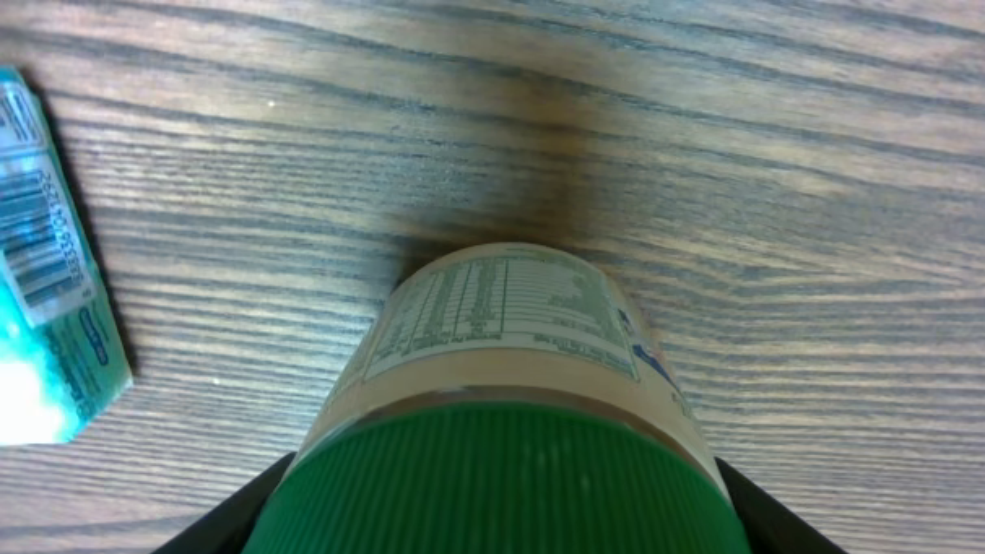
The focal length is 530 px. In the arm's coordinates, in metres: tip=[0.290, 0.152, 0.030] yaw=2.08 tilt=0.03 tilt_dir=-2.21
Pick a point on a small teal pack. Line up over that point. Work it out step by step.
Small teal pack: at (62, 358)
Where the gripper would land: (517, 372)
Offset right in the picture: about -0.096 m
Offset up in the picture: about 0.012 m
Picture right, in the arm's axes = (cos(yaw), sin(yaw)) = (cos(2.08), sin(2.08)) = (-0.487, 0.873)
Picture up, in the arm's axes = (-sin(yaw), cos(yaw)) = (-0.873, -0.487)
Move = offset right * picture right + offset up * picture up = -0.096 * (-0.487, 0.873) + 0.012 * (-0.873, -0.487) = (0.036, -0.090) m
New position = tip + move = (0.290, 0.152) + (0.036, -0.090) = (0.326, 0.062) m
Length of the move = sqrt(0.036^2 + (-0.090)^2) = 0.097 m
Lined up to begin with (within 0.02 m)? 0.097 >= 0.02, so no
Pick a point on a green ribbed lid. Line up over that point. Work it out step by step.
Green ribbed lid: at (485, 493)
Where the gripper would land: (517, 372)
Offset right in the picture: about -0.002 m
Offset up in the picture: about 0.029 m (measured in the arm's xy plane; from this camera angle, the point appears below the landing spot)
Picture right, in the arm's axes = (cos(yaw), sin(yaw)) = (cos(2.08), sin(2.08)) = (-0.487, 0.873)
Picture up, in the arm's axes = (-sin(yaw), cos(yaw)) = (-0.873, -0.487)
Move = offset right * picture right + offset up * picture up = -0.002 * (-0.487, 0.873) + 0.029 * (-0.873, -0.487) = (-0.024, -0.016) m
New position = tip + move = (0.290, 0.152) + (-0.024, -0.016) = (0.266, 0.136) m
Length of the move = sqrt((-0.024)^2 + (-0.016)^2) = 0.029 m
Lined up to begin with (within 0.02 m)? 0.029 >= 0.02, so no
